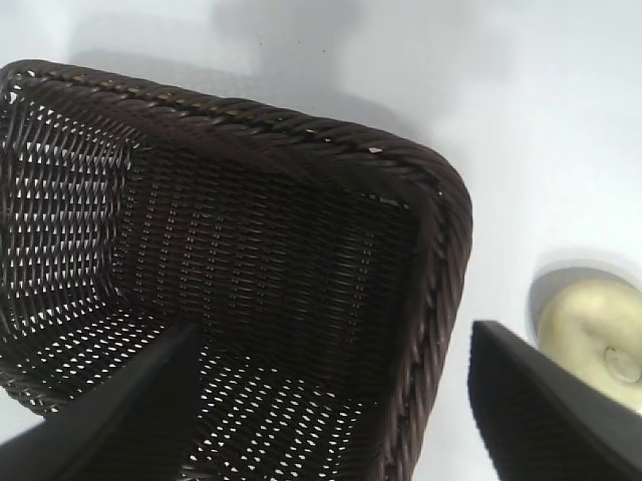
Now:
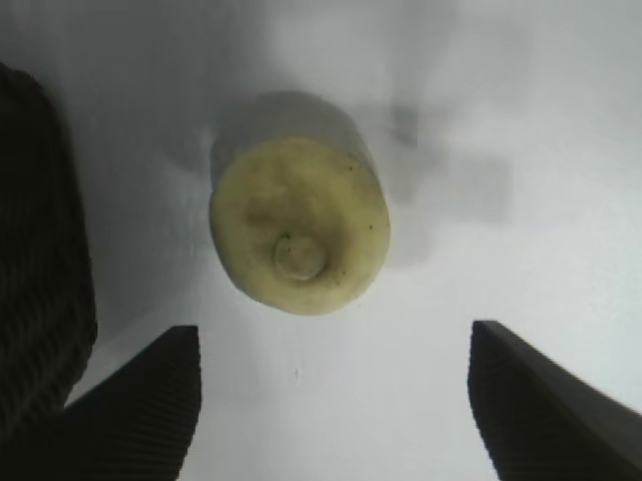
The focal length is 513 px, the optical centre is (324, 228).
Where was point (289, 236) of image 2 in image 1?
[614, 349]
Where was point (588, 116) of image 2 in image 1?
out of view
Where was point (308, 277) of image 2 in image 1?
[632, 380]
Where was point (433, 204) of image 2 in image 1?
out of view
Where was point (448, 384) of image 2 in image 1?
out of view
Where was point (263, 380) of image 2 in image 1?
hidden
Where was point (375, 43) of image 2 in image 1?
out of view
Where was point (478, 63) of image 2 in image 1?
out of view
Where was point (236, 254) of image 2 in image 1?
[572, 351]
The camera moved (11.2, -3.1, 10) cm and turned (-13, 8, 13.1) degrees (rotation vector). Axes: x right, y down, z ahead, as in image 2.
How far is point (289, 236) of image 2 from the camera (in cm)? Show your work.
Match in image 1: (614, 349)
Lens distortion: small
Without the rotation = (614, 349) rotated by (13, -8, -13.1) degrees = (528, 172)
Shift in x = 528 - 289 = 239 px
Pixels from centre = 528 - 324 = 204 px
Depth = (focal length × move right - pixels from centre × move ahead) / shift = (513 × 11.2 - 204 × 10) / 239 = (5745.6 - 2040) / 239 = 3705.6 / 239 = 15.5 cm
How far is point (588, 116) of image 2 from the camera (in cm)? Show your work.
Match in image 1: out of view, so can't triangulate
Depth ≈ 16.9 cm
